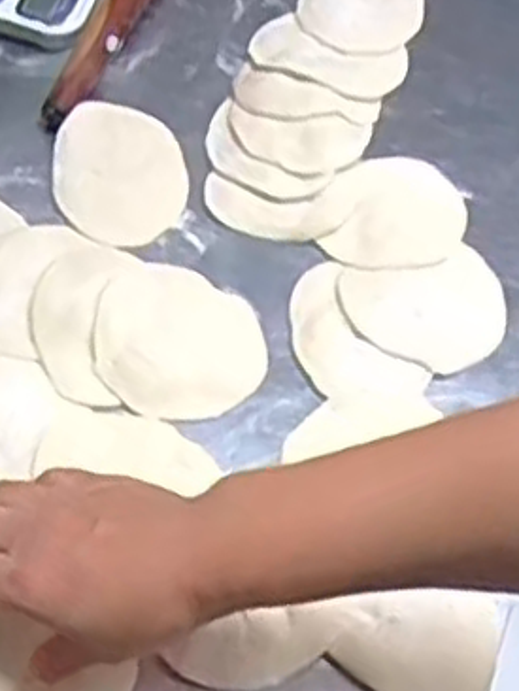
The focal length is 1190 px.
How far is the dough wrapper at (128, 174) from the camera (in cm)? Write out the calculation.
Opposite edges: (119, 105), (120, 249)
Physical size ≈ 9.3 cm
Apparent size = √((120 - 119)² + (249 - 105)²) = 144 px
Depth = focal length × physical size / apparent size = 1190 × 9.3 / 144 = 76.9 cm
